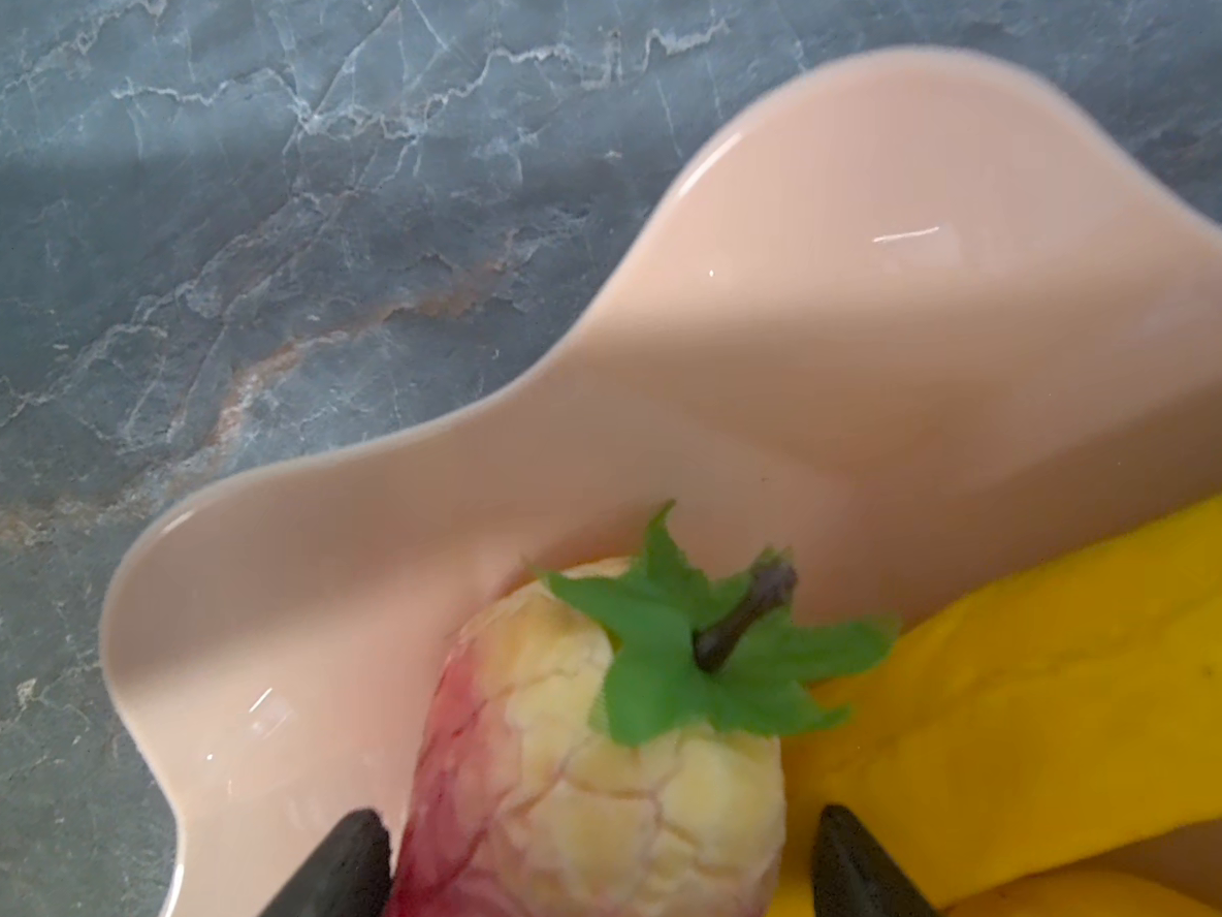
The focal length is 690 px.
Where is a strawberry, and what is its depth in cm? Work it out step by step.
Pixel: (591, 836)
Opposite edges: (425, 734), (771, 896)
Apparent span = √((771 - 425)² + (896 - 734)²) = 382 px
Real span ≈ 4.3 cm
Depth = focal length × real span / apparent span = 690 × 4.3 / 382 = 7.8 cm
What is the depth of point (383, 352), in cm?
16.1
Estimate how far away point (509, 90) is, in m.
0.154
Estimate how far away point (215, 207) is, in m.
0.173
